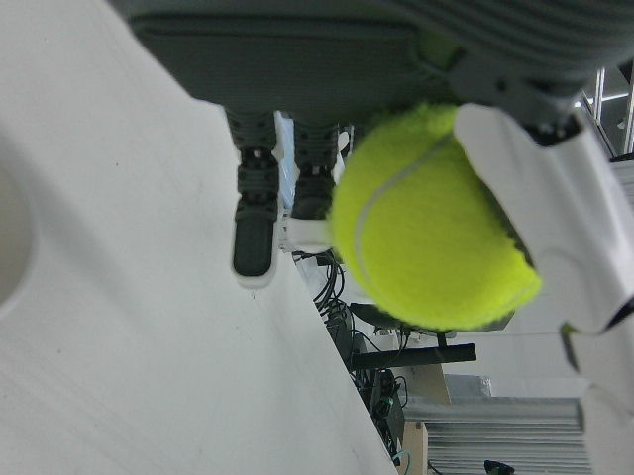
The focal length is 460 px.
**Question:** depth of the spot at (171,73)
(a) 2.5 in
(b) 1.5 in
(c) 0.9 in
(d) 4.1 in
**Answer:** (d) 4.1 in

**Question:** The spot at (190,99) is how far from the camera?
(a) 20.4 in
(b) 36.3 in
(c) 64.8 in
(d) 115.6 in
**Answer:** (a) 20.4 in

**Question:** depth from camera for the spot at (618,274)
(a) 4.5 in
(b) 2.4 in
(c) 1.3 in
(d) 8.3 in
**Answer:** (a) 4.5 in

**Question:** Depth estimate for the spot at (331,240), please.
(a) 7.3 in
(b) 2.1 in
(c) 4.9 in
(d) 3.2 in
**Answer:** (a) 7.3 in

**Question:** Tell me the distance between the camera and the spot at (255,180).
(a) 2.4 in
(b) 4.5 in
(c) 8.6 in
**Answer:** (c) 8.6 in

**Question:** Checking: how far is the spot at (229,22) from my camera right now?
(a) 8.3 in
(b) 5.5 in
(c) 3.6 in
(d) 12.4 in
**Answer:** (c) 3.6 in

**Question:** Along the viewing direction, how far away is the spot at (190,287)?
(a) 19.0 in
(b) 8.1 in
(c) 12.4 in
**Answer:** (a) 19.0 in

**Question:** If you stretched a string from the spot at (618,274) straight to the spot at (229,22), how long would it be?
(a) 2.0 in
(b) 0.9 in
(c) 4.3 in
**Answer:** (c) 4.3 in

